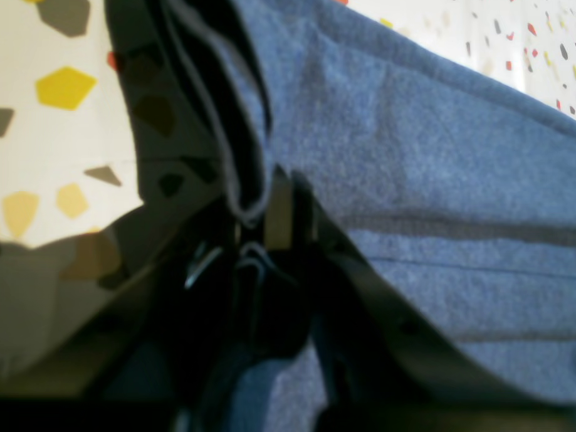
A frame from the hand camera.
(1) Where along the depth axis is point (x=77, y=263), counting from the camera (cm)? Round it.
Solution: 9 cm.
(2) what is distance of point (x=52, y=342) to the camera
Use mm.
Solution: 80 mm.
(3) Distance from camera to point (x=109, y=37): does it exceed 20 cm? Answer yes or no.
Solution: No.
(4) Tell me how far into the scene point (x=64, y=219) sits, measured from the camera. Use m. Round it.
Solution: 0.08 m.
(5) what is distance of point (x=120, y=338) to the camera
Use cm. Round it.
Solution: 6 cm.
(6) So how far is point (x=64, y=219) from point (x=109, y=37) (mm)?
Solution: 54 mm.
